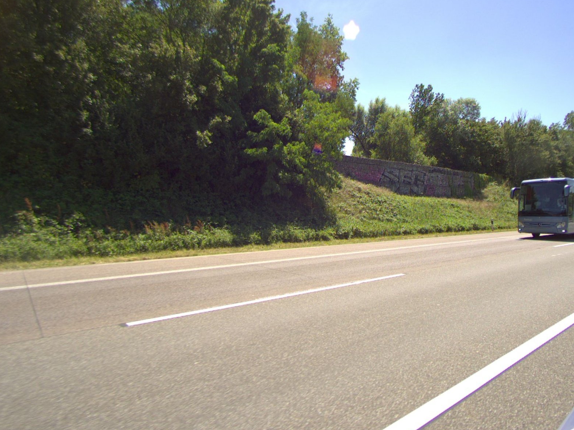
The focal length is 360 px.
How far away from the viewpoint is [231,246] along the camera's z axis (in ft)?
49.6

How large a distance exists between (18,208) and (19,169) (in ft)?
7.77

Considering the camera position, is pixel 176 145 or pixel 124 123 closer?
pixel 124 123

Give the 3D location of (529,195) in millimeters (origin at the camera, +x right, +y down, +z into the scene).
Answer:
(15012, -1145, 21624)

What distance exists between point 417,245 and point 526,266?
19.1 ft

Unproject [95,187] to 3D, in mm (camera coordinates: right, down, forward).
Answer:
(-8477, -1177, 16642)

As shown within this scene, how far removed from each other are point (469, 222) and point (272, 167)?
18258mm

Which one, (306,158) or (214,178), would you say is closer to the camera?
(214,178)

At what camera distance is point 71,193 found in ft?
50.0

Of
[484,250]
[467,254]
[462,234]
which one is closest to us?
[467,254]

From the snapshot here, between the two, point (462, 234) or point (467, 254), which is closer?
point (467, 254)

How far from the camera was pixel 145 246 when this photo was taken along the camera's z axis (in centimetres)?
1365

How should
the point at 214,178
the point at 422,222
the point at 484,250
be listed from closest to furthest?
the point at 484,250 → the point at 214,178 → the point at 422,222

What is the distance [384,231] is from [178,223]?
12.1 metres

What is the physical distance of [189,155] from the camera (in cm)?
1803

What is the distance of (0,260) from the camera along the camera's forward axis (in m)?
11.1

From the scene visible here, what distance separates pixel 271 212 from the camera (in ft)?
67.1

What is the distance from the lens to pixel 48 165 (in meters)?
15.1

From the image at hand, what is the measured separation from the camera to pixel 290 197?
22332mm

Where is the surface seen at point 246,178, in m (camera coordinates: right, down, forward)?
(-2.17, -1.92, 19.77)

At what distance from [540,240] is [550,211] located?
131 inches

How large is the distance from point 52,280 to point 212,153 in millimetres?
11698

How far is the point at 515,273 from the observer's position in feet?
27.5
